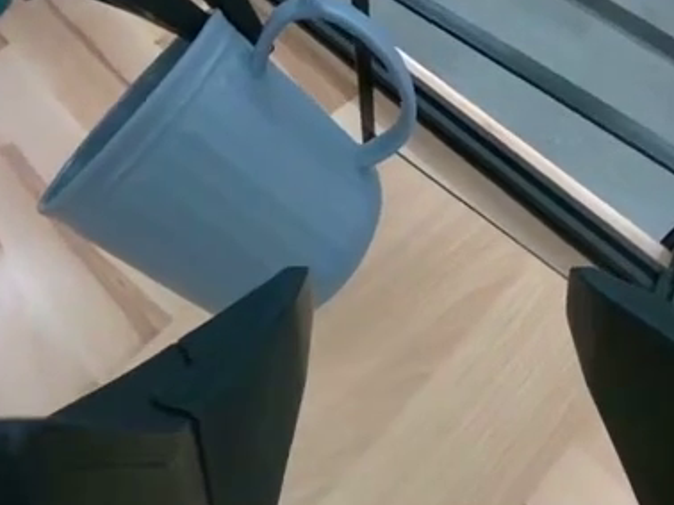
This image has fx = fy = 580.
Operator: distance from camera to the handle, in cm?
Robot: Roughly 16.9 cm.
Operator: Give me the side offset to the blue-grey mug at pixel (214, 184), measured from the fingertips. (Unit: cm)
Robot: Roughly 6.5 cm left.
Operator: How far does the handle sit to either side of the jaws, in cm?
Robot: Best guess: 3.9 cm left.
Operator: Compute the distance along the gripper's forward axis from the finger tips to the blue-grey mug at pixel (214, 184). (Unit: cm)
Robot: The blue-grey mug at pixel (214, 184): 6.3 cm.
